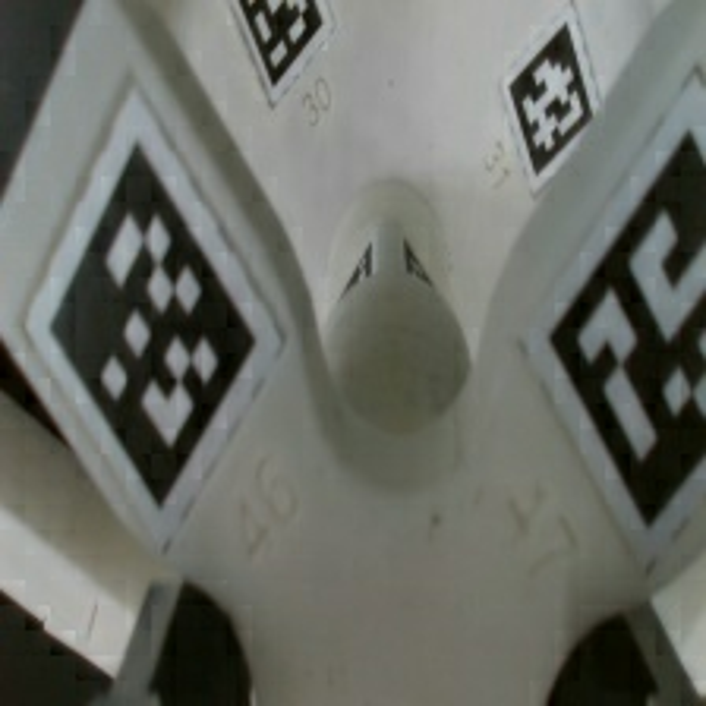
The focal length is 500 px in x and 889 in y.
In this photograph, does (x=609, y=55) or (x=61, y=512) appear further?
(x=61, y=512)

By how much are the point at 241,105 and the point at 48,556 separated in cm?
12.2

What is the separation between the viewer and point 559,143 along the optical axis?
0.173m

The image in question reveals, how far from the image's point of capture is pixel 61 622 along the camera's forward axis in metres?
0.194

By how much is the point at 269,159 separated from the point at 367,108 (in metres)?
0.036

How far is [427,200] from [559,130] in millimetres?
47

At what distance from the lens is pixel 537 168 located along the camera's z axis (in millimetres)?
176

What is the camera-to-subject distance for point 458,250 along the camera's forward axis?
184mm

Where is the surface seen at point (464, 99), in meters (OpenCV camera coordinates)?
(0.037, -0.048, 0.171)

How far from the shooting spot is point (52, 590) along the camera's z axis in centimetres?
19.1

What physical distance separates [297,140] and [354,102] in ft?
0.070

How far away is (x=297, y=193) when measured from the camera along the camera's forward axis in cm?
16.8

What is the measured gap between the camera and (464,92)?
0.560 feet

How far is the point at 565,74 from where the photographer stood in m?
0.168

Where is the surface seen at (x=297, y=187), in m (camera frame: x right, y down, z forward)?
(-0.020, -0.030, 0.168)

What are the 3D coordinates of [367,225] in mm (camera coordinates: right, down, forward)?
(3, -23, 164)

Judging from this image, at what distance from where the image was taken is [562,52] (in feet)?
0.546

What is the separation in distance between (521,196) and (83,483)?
186 millimetres

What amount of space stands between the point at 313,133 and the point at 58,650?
184mm

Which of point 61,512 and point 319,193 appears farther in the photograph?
point 61,512
